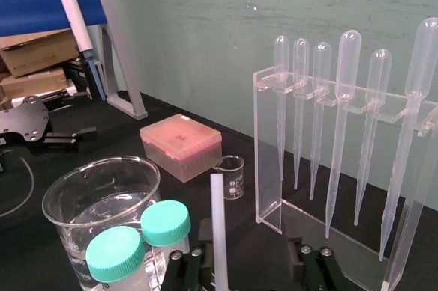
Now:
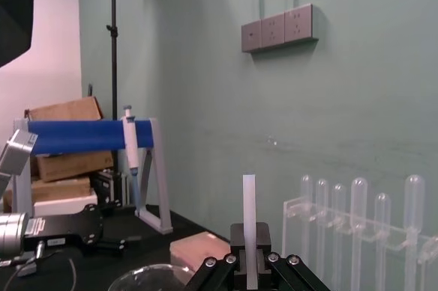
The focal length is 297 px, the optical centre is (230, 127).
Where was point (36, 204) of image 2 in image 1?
[13, 101]
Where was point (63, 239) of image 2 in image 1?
[2, 139]
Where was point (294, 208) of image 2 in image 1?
[267, 79]
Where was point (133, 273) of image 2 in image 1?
[80, 170]
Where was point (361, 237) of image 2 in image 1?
[347, 109]
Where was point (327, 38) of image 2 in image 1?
out of view
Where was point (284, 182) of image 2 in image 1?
[266, 54]
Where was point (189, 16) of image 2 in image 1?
out of view
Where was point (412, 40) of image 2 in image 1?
out of view
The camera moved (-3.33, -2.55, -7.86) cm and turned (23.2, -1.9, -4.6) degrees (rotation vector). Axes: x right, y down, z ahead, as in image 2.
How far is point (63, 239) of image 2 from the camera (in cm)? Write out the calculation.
Same point in image 1: (2, 139)
Lens distortion: small
Corrected for the turn = (2, 139) rotated by (-23.2, 1.9, 4.6) degrees = (-8, 246)
Parallax in x = -8 - 63 = -71 px
Pixels from centre = -8 - 230 = -238 px
Depth = (focal length * move right - pixels from centre * move ahead) / parallax = (297 * (-3.33) - (-238) * (-7.86)) / (-71) = (-989.01 - 1870.68) / (-71) = -2859.69 / (-71) = 40.3 cm
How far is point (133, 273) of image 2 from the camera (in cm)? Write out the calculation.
Same point in image 1: (80, 170)
Lens distortion: small
Corrected for the turn = (80, 170) rotated by (-23.2, 1.9, 4.6) degrees = (63, 292)
Parallax in x = 63 - 133 = -70 px
Pixels from centre = 63 - 230 = -167 px
Depth = (focal length * move right - pixels from centre * move ahead) / parallax = (297 * (-3.33) - (-167) * (-7.86)) / (-70) = (-989.01 - 1312.62) / (-70) = -2301.63 / (-70) = 32.9 cm
